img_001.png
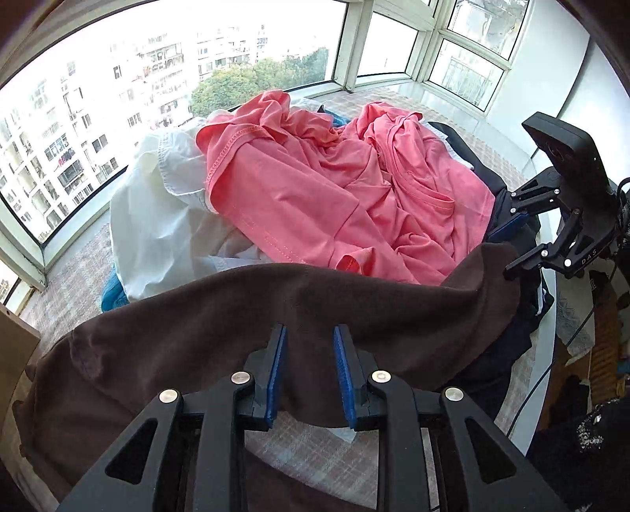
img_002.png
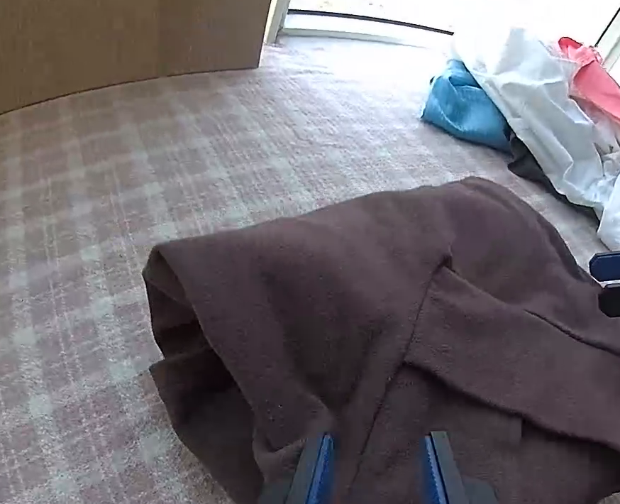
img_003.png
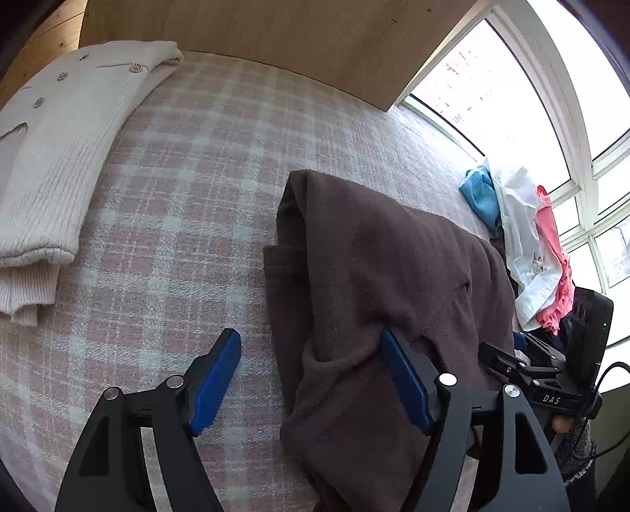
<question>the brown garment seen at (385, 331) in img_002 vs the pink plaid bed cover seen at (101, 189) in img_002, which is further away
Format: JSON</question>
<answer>{"estimate": "pink plaid bed cover"}</answer>
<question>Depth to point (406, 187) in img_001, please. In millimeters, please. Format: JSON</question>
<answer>{"estimate_mm": 226}</answer>
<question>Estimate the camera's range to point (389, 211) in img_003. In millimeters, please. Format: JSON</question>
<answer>{"estimate_mm": 115}</answer>
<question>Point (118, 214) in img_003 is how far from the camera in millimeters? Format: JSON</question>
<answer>{"estimate_mm": 105}</answer>
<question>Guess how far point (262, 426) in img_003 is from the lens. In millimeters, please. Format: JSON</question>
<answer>{"estimate_mm": 103}</answer>
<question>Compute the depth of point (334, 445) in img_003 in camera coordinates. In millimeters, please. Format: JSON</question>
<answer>{"estimate_mm": 89}</answer>
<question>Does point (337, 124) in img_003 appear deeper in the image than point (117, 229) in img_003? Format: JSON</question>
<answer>{"estimate": true}</answer>
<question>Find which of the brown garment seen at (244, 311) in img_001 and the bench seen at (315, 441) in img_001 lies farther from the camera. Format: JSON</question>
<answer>{"estimate": "bench"}</answer>
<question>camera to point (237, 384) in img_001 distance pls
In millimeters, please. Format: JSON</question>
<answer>{"estimate_mm": 68}</answer>
